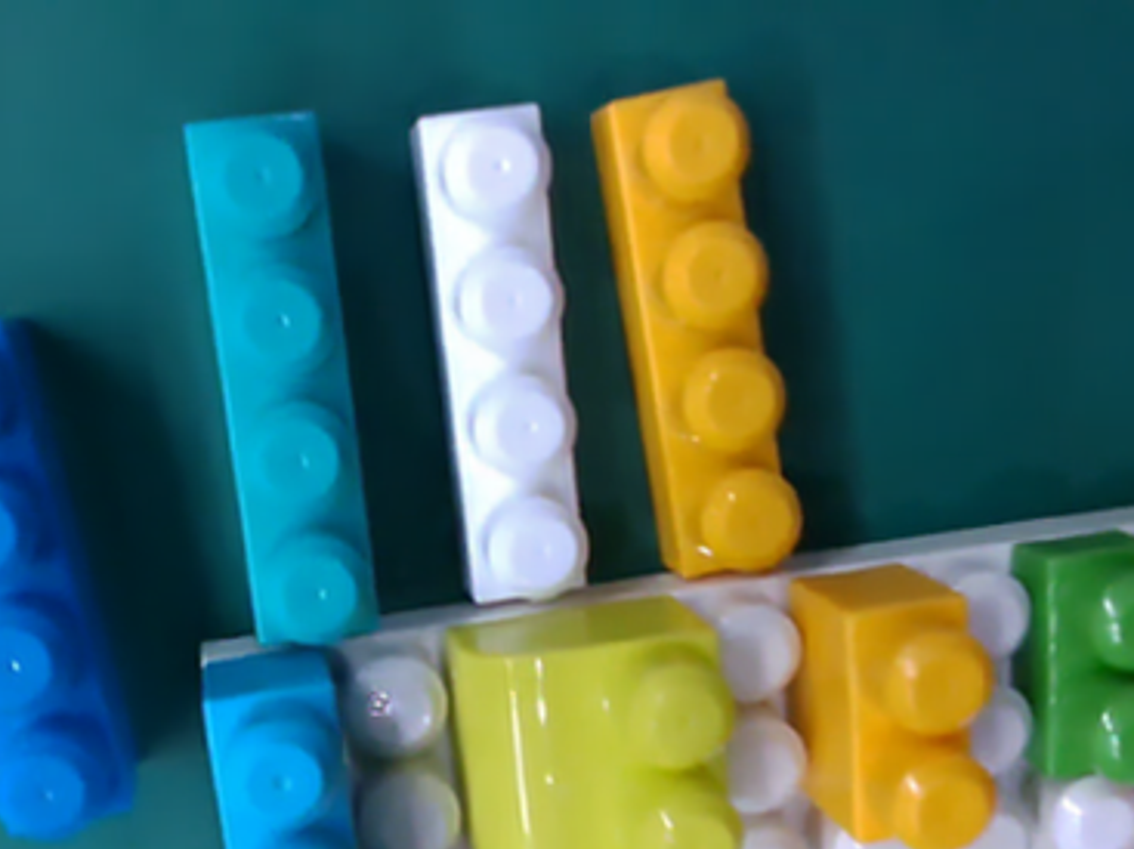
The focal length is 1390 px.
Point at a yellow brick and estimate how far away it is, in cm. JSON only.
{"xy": [594, 708], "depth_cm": 33.6}
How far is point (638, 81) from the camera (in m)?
0.37
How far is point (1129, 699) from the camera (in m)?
0.37
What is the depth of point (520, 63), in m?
0.37
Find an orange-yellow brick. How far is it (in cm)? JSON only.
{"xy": [672, 137], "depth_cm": 34.0}
